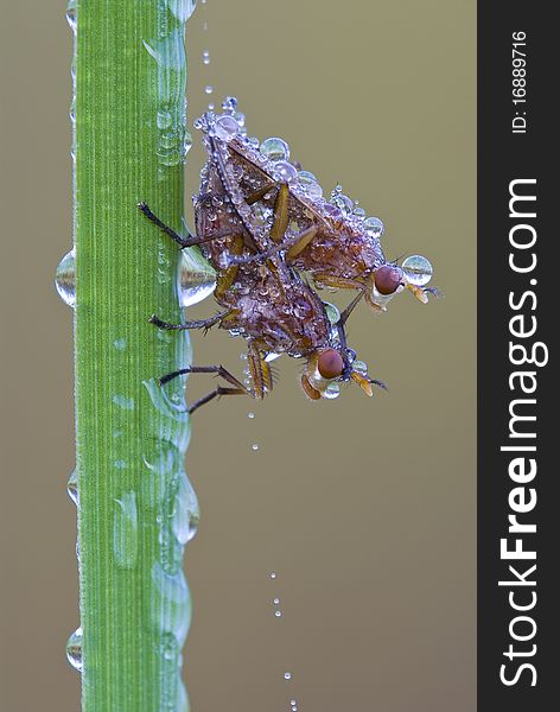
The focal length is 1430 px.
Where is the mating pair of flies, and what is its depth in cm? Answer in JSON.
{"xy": [277, 261], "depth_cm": 4.7}
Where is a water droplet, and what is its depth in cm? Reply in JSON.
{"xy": [170, 603], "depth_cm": 3.6}
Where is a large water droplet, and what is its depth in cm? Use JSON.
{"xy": [195, 278], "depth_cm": 3.8}
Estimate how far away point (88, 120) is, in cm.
3.5
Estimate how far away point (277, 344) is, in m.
0.05
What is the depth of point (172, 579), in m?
0.04
